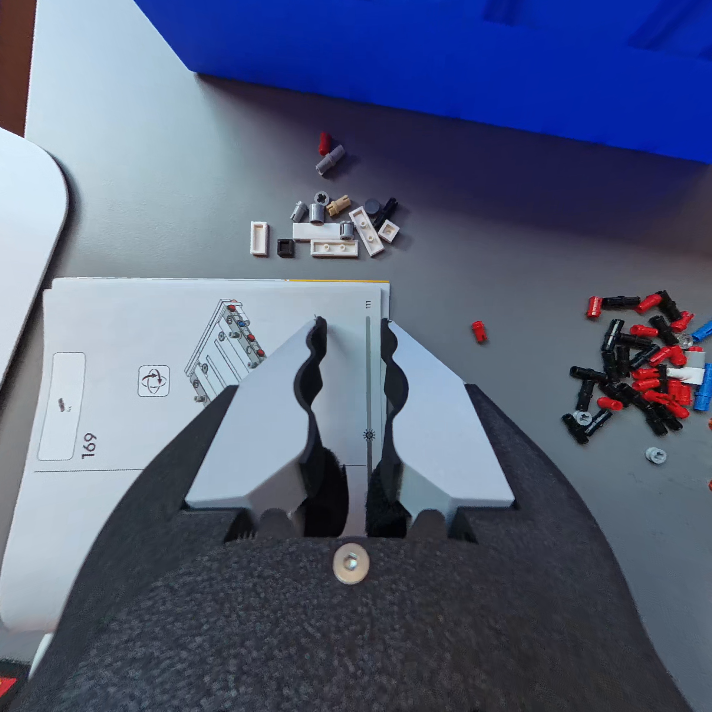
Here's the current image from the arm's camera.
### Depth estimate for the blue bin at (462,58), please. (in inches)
4.5in.

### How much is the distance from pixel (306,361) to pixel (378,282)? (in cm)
6.9cm.

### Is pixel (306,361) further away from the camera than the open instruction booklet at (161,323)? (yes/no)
No.

